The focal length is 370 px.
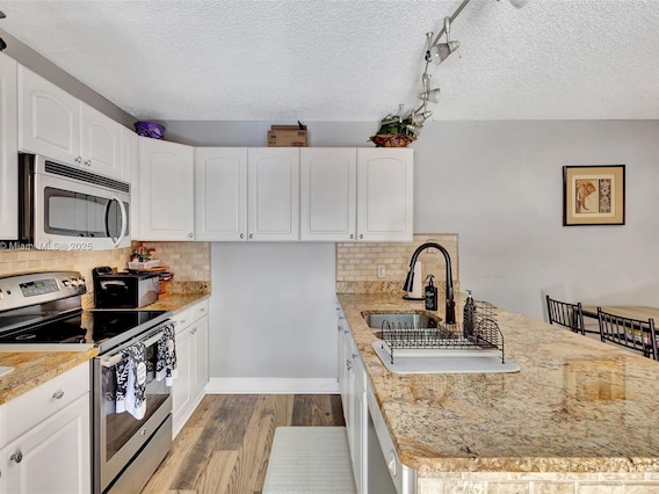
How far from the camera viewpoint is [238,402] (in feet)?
10.3

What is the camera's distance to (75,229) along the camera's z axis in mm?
1893

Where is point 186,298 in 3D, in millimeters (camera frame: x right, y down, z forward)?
(-1174, 422, 2951)

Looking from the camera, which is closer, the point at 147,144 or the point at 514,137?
the point at 147,144

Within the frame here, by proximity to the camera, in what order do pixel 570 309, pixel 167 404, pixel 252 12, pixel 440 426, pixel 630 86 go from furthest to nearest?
pixel 570 309, pixel 630 86, pixel 167 404, pixel 252 12, pixel 440 426

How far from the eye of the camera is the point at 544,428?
2.88ft

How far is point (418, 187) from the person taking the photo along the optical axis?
3.41m

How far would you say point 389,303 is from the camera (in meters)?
2.82

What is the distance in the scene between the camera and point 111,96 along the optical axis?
2753mm

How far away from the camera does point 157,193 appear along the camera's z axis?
2.88m

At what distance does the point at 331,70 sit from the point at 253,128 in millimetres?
1192

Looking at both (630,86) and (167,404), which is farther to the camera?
(630,86)

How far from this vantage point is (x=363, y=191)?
10.0 feet

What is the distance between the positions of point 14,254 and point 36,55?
47.2 inches

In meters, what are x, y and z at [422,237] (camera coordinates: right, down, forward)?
(0.85, -0.09, 3.39)

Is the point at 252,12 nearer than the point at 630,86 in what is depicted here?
Yes

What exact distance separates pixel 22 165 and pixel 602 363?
2.49 metres

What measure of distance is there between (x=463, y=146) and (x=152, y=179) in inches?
107

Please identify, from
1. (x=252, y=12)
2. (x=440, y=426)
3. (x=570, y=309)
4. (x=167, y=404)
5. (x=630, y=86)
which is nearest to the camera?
(x=440, y=426)

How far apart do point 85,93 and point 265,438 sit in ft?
9.06

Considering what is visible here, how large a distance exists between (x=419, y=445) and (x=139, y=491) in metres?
1.95

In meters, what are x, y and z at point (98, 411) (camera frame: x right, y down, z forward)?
(-1.04, 0.73, 1.60)

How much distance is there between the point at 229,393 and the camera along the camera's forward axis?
10.8 feet
